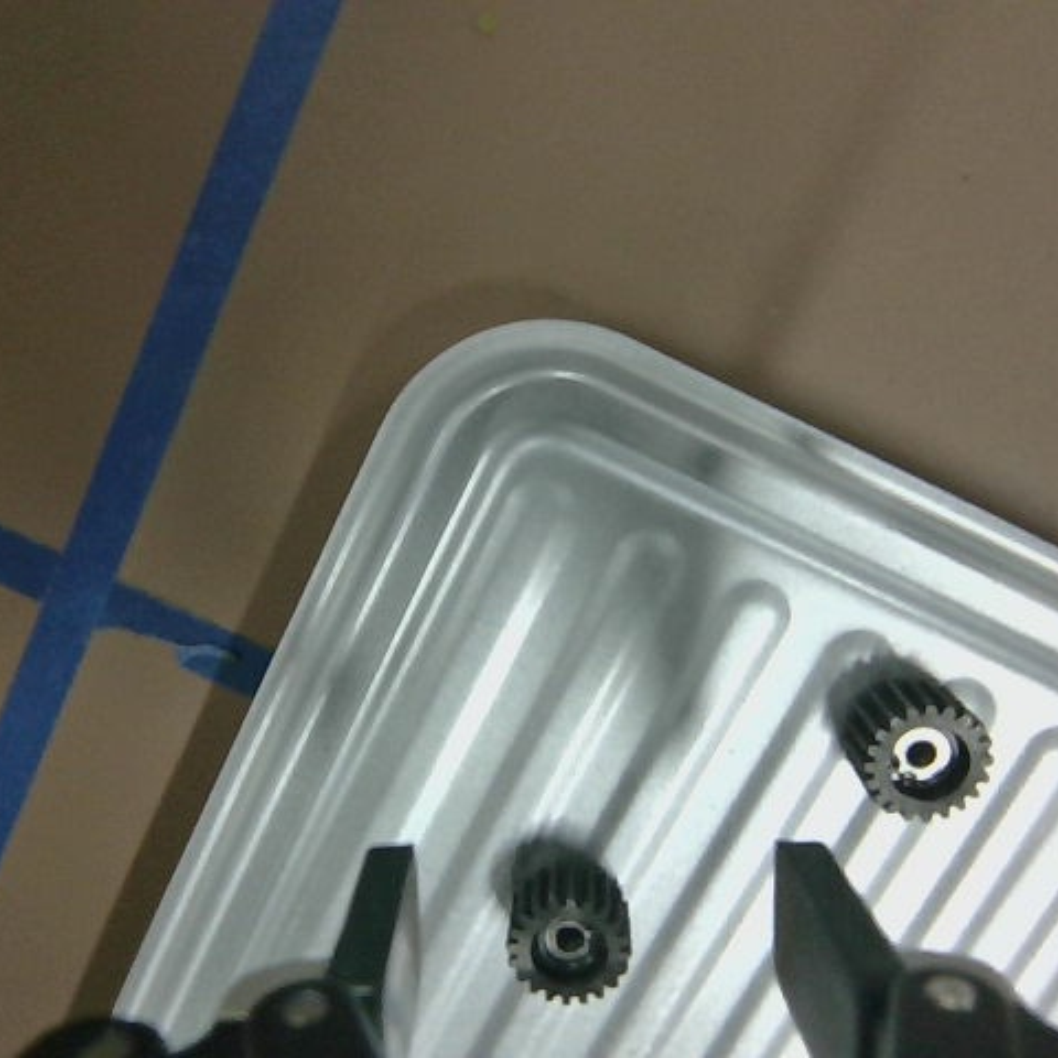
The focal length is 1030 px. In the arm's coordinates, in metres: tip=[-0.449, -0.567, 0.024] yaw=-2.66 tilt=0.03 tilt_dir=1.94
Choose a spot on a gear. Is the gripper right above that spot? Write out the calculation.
Gear: pixel (569, 926)
Spot straight below the gripper: (584, 830)
Gap right in the picture ≈ -0.004 m
Gap up in the picture ≈ -0.016 m
Picture right, in the arm's axes = (cos(yaw), sin(yaw)) = (cos(-2.66), sin(-2.66)) = (-0.886, -0.463)
Picture up, in the arm's axes = (-sin(yaw), cos(yaw)) = (0.463, -0.886)
Move = gap right * picture right + gap up * picture up = -0.004 * (-0.886, -0.463) + (-0.016) * (0.463, -0.886) = (-0.004, 0.016) m
Target = tip + move = (-0.449, -0.567) + (-0.004, 0.016) = (-0.453, -0.551) m
Distance to move = sqrt((-0.004)^2 + 0.016^2) = 0.016 m
Lined up (within 0.02 m)? 0.016 < 0.02, so yes
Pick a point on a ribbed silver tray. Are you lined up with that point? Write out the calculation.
Ribbed silver tray: pixel (598, 585)
Spot straight below the gripper: (584, 830)
Gap right in the picture ≈ 0.002 m
Gap up in the picture ≈ 0.045 m
Picture right, in the arm's axes = (cos(yaw), sin(yaw)) = (cos(-2.66), sin(-2.66)) = (-0.886, -0.463)
Picture up, in the arm's axes = (-sin(yaw), cos(yaw)) = (0.463, -0.886)
Move = gap right * picture right + gap up * picture up = 0.002 * (-0.886, -0.463) + 0.045 * (0.463, -0.886) = (0.019, -0.041) m
Target = tip + move = (-0.449, -0.567) + (0.019, -0.041) = (-0.430, -0.608) m
Distance to move = sqrt(0.019^2 + (-0.041)^2) = 0.045 m
Lined up (within 0.02 m)? 0.045 >= 0.02, so no
